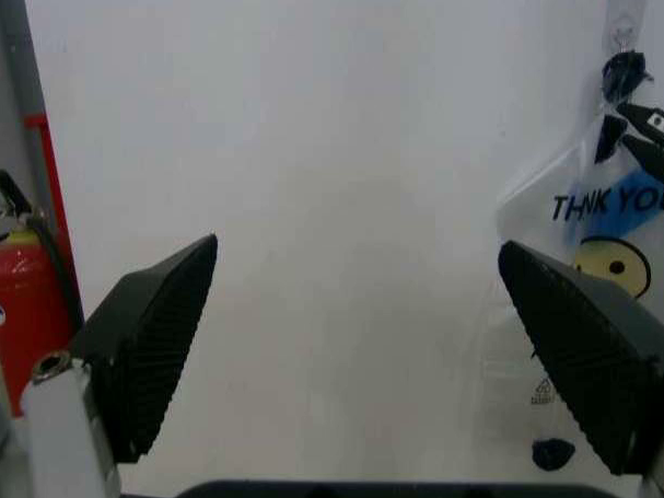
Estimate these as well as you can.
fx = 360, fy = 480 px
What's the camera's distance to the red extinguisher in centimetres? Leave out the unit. 55.7
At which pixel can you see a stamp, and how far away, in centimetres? No stamp in view.
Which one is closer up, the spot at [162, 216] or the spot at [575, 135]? spot at [575, 135]
